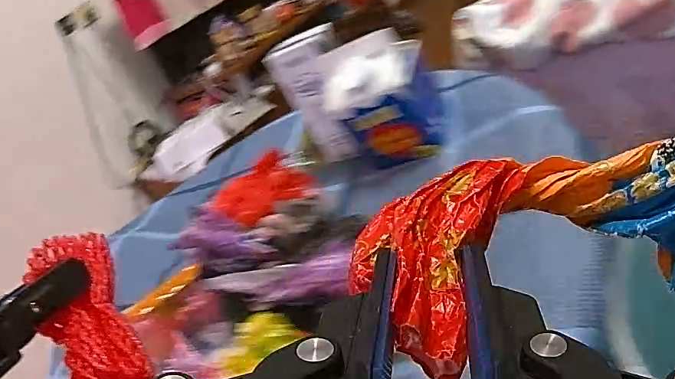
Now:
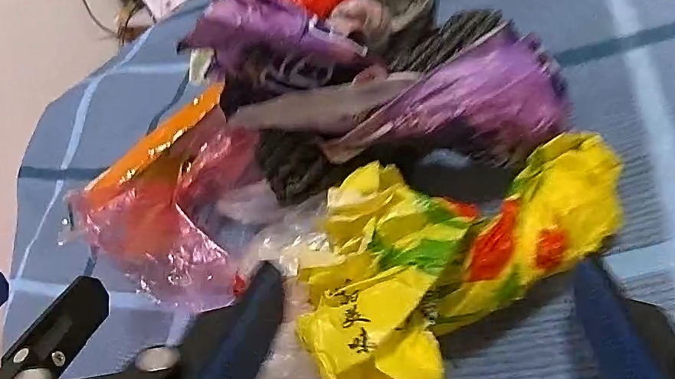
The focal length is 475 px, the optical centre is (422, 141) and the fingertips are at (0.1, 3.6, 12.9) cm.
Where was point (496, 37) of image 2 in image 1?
[339, 244]
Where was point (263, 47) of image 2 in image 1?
[213, 251]
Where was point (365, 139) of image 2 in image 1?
[266, 299]
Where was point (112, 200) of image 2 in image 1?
[137, 323]
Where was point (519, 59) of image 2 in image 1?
[352, 256]
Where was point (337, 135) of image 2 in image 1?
[256, 297]
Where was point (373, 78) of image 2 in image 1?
[275, 266]
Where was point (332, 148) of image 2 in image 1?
[250, 303]
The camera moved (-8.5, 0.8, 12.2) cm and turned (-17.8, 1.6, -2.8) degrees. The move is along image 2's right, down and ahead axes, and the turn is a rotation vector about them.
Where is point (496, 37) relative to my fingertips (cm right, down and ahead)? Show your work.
Match in image 1: (339, 244)
Lens distortion: small
Corrected for the turn = (339, 244) rotated by (17.8, -1.6, 2.8) degrees = (325, 90)
Disparity in x = 325 - 496 = -171 px
Pixels from centre = 325 - 422 = -97 px
Depth = (focal length * move right - pixels from centre * move ahead) / disparity = (475 * (-8.5) - (-97) * 12.2) / (-171) = (-4037.5 - (-1183.4)) / (-171) = -2854.1 / (-171) = 16.7 cm
Right of the camera = (x - centre x) * depth / focal length = (496 - 422) * 16.7 / 475 = 2.6 cm
Down from the camera = (y - centre y) * depth / focal length = (37 - 141) * 16.7 / 475 = -3.7 cm
Offset = (right, down, depth) - fingertips = (2.6, -3.7, 16.7) - (0.1, 3.6, 12.9) = (2.5, -7.3, 3.8) cm
Would the fingertips close on that exact spot? no
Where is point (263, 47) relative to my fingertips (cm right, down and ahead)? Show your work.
Match in image 1: (213, 251)
Lens distortion: too large to triangulate
Depth: about 14.6 cm
Right of the camera: about -5.2 cm
Down from the camera: about -3.0 cm
Offset = (right, down, depth) - fingertips = (-5.2, -3.0, 14.6) - (0.1, 3.6, 12.9) = (-5.3, -6.6, 1.7) cm
Would the fingertips close on that exact spot? no
